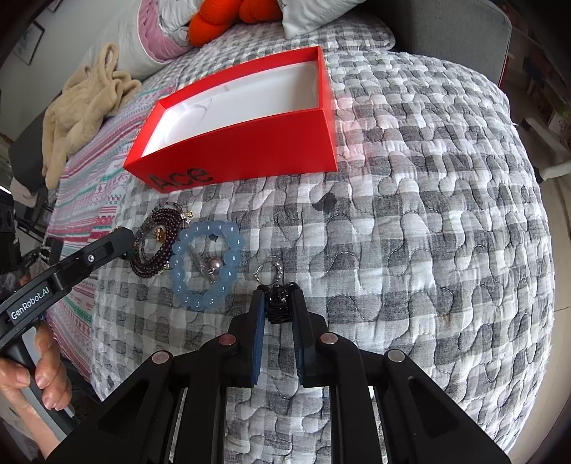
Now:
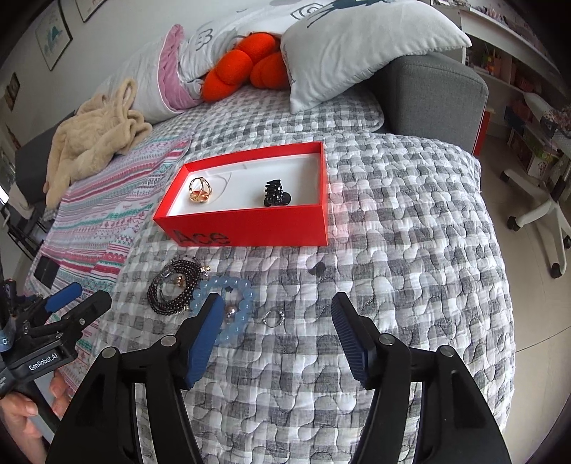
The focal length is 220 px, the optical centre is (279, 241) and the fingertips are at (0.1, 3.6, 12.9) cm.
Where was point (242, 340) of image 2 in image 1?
[230, 303]
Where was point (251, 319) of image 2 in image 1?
[241, 275]
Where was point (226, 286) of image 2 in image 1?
[209, 234]
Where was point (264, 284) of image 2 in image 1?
[256, 227]
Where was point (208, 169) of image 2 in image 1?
[186, 100]
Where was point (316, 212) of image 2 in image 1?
[315, 119]
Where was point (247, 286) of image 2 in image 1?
[233, 231]
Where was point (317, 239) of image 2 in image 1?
[323, 160]
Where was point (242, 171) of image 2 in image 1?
[225, 94]
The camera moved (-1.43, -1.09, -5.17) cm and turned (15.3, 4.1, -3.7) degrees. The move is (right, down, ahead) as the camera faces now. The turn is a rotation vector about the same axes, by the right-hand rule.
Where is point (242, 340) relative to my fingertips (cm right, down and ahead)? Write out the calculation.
In image 1: (230, 303)
Lens distortion: small
Without the rotation = (230, 303) rotated by (-15.3, -4.1, 3.7) degrees = (199, 371)
Shift in x = 199 - 242 = -43 px
Pixels from centre = 199 - 279 = -80 px
Depth = (focal length * move right - pixels from centre * move ahead) / shift = (220 * (-1.43) - (-80) * (-5.17)) / (-43) = (-314.6 - 413.6) / (-43) = -728.2 / (-43) = 16.9 cm
Right of the camera ≈ -3.1 cm
Down from the camera ≈ 8.4 cm
Offset = (right, down, depth) - fingertips = (-3.1, 8.4, 16.9) - (0.1, 3.6, 12.9) = (-3.2, 4.8, 4.0) cm
If I closed now, would that point be between the fingertips? no
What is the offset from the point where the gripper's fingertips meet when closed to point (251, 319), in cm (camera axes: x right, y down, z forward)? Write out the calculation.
In image 1: (241, 275)
Lens distortion: small
Without the rotation = (241, 275) rotated by (-15.3, -4.1, 3.7) degrees = (216, 337)
Shift in x = 216 - 251 = -35 px
Pixels from centre = 216 - 279 = -63 px
Depth = (focal length * move right - pixels from centre * move ahead) / shift = (220 * (-1.43) - (-63) * (-5.17)) / (-35) = (-314.6 - 325.71) / (-35) = -640.31 / (-35) = 18.3 cm
Right of the camera ≈ -2.4 cm
Down from the camera ≈ 6.9 cm
Offset = (right, down, depth) - fingertips = (-2.4, 6.9, 18.3) - (0.1, 3.6, 12.9) = (-2.5, 3.3, 5.4) cm
If I closed now, would that point be between the fingertips? no
